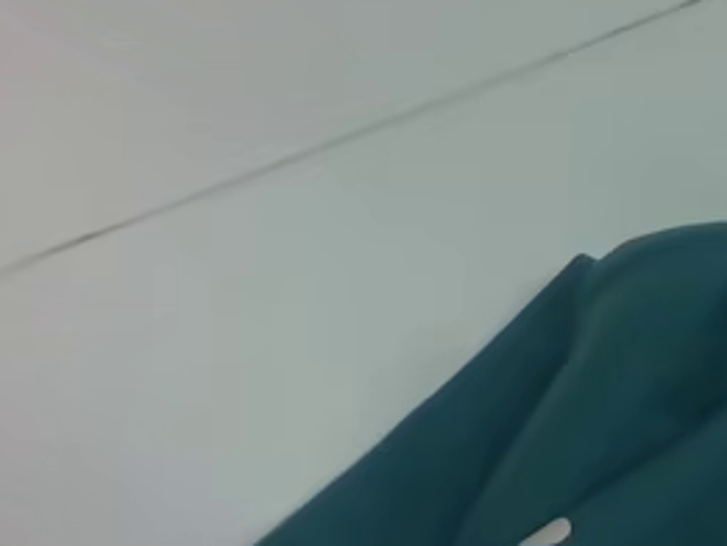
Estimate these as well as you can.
Operator: What's the distance between pixel 360,341 and pixel 313,82, in metres? Leave out the unit.
Robot: 0.162
Operator: How much is the distance from pixel 497,279 to pixel 4,37, in metres? Leave out the unit.
Robot: 0.206
Operator: At what distance from the camera does pixel 4,37 appear, in metres? Leave out the unit.
Robot: 0.636
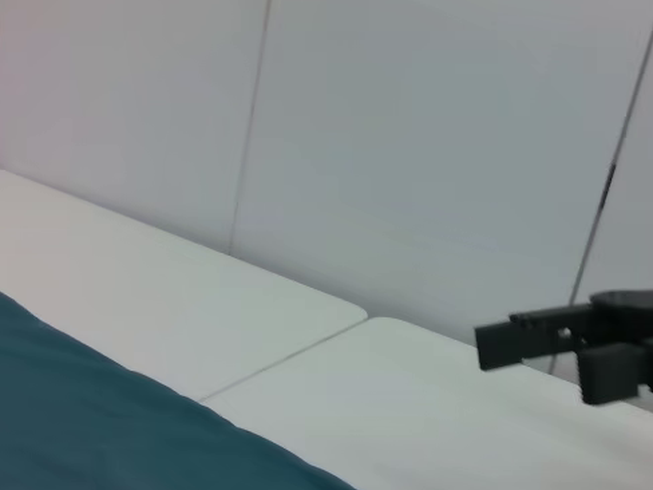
Operator: What's the distance between the shirt at pixel 101,479 and pixel 612,75, in metres? Leave out the unit.
Robot: 0.554
Operator: How much is the distance from pixel 460,251 to pixel 280,311, in metres? Leave out the unit.
Robot: 0.194
Operator: At what distance from the camera does the shirt at pixel 101,479 appear, in metres? Leave out the unit.
Robot: 0.463
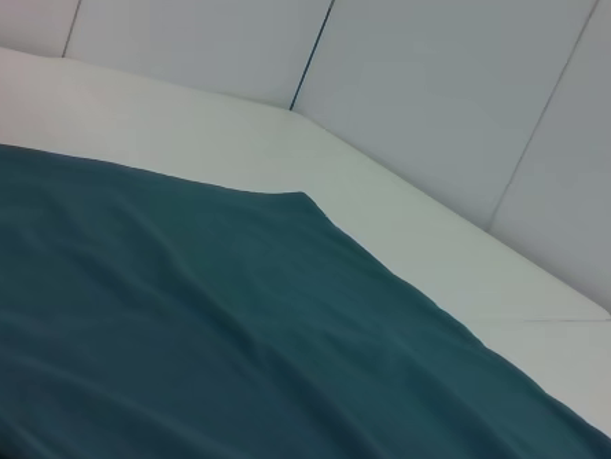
Operator: What's the distance between the shirt at pixel 162,334 and pixel 485,206, in metres? Leave out the unit.
Robot: 0.666
Operator: How much is the distance from pixel 213,246 to pixel 353,61, in metres? Leave out the unit.
Robot: 0.659
Operator: At what distance from the camera does the shirt at pixel 162,334 appear, in metres? Leave out the unit.
Robot: 0.470
